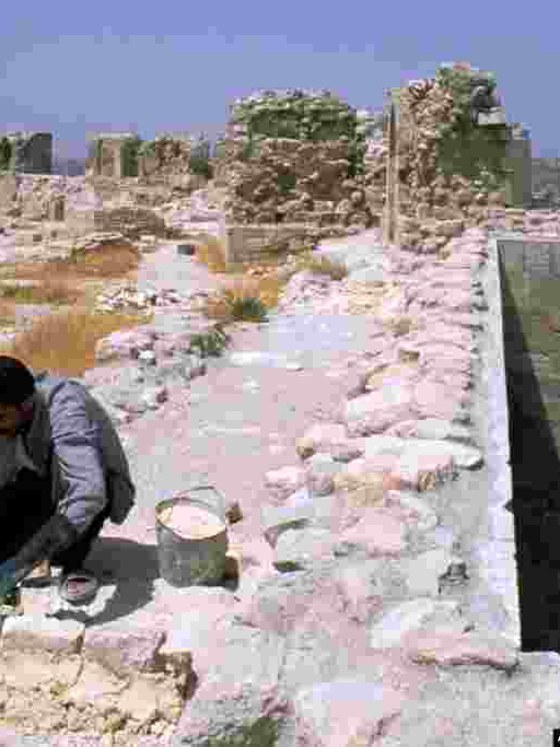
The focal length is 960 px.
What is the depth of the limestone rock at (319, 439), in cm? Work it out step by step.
Edge pixels: (295, 447), (348, 435)
Real size ≈ 23.3 cm
Size in pixels = √((348 − 295)² + (447 − 435)²) = 54 px
Distance from the camera = focal length × real size / size in pixels = 960 × 23.3 / 54 = 414.2 cm
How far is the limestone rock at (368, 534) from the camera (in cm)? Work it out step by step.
Edge pixels: (338, 538), (407, 541)
Real size ≈ 20.4 cm
Size in pixels = √((407 − 338)² + (541 − 538)²) = 69 px
Distance from the camera = focal length × real size / size in pixels = 960 × 20.4 / 69 = 283.8 cm
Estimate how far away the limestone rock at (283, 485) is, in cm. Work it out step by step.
Edge pixels: (265, 481), (306, 481)
Real size ≈ 17.5 cm
Size in pixels = 306 − 265 = 41 px
Distance from the camera = focal length × real size / size in pixels = 960 × 17.5 / 41 = 409.8 cm
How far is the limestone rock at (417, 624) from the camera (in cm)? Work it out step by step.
Edge pixels: (368, 632), (460, 611)
Real size ≈ 22.5 cm
Size in pixels = √((460 − 368)² + (632 − 611)²) = 94 px
Distance from the camera = focal length × real size / size in pixels = 960 × 22.5 / 94 = 229.8 cm
